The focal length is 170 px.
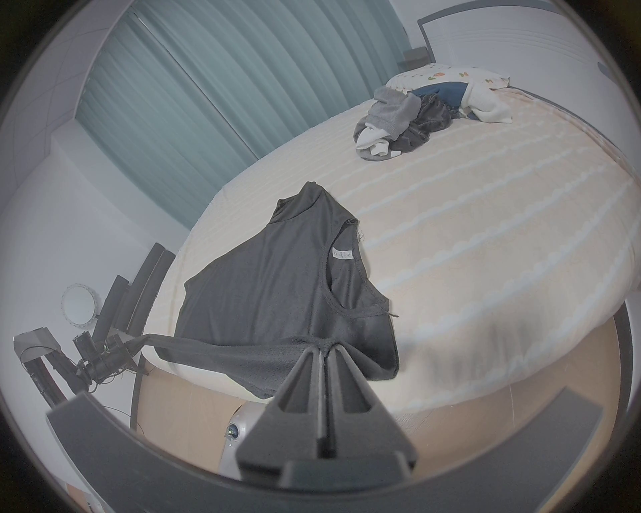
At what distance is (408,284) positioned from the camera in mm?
201

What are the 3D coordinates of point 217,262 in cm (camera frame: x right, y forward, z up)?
(-32.3, 49.6, -1.8)

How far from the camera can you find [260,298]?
314 millimetres

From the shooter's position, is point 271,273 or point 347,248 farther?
point 271,273

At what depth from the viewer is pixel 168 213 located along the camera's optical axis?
194.9cm

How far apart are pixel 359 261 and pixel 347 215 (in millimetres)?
108

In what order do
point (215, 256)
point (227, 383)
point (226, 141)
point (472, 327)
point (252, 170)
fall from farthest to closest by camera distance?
point (226, 141), point (252, 170), point (215, 256), point (227, 383), point (472, 327)

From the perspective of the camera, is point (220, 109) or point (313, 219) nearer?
point (313, 219)

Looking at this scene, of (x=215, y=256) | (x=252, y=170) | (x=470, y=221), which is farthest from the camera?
(x=252, y=170)

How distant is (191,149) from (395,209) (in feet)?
6.880

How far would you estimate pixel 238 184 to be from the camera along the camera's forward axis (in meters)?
1.048

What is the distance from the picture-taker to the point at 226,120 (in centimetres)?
120.8

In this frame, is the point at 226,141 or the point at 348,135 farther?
the point at 226,141

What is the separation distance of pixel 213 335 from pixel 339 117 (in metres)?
1.207

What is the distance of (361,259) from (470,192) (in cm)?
21.7

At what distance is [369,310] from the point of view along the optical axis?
202 mm

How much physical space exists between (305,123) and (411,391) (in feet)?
5.872

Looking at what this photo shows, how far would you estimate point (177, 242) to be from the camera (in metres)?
2.047

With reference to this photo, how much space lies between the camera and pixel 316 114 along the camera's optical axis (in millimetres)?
1256

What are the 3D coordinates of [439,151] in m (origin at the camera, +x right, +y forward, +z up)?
(0.269, 0.304, 0.235)

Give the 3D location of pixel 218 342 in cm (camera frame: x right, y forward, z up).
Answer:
(-21.2, 30.5, -17.9)

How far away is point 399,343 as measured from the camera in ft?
0.554

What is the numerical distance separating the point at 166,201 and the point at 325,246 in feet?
8.748
